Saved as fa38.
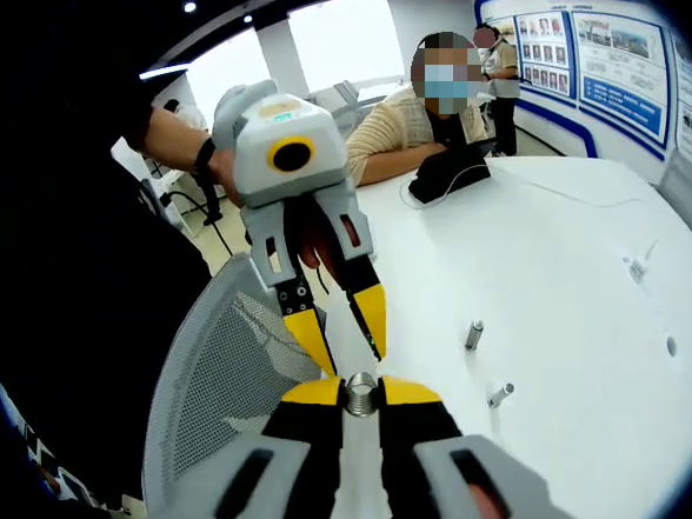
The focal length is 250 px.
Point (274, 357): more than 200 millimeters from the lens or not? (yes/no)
Yes
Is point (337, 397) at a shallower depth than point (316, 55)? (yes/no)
Yes
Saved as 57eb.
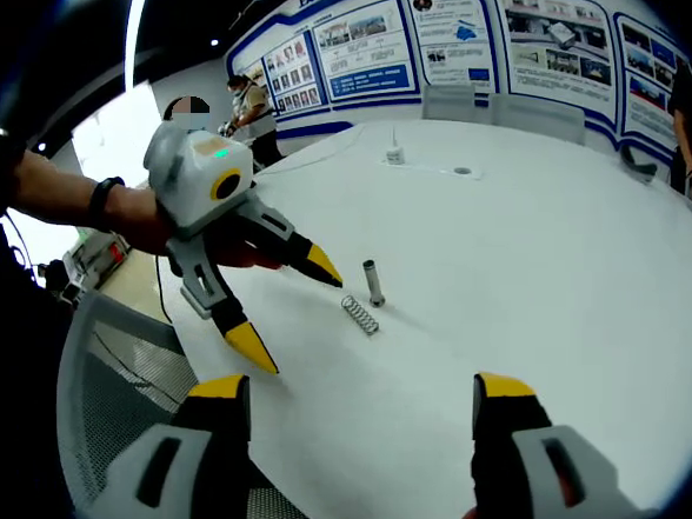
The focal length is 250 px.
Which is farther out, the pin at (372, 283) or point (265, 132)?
Point (265, 132)
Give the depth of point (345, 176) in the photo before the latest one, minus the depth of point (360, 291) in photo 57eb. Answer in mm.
-113 millimeters
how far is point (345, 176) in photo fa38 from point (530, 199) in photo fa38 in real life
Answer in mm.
504 millimeters
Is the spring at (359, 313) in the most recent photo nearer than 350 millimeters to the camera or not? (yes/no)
Yes
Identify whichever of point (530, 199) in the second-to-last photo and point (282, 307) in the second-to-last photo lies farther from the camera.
Point (530, 199) in the second-to-last photo
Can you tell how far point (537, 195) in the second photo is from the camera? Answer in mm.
354 millimeters
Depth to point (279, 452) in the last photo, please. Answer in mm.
163 millimeters
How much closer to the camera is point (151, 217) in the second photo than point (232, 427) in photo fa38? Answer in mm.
63 millimeters
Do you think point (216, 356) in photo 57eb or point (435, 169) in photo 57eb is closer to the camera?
Point (216, 356) in photo 57eb
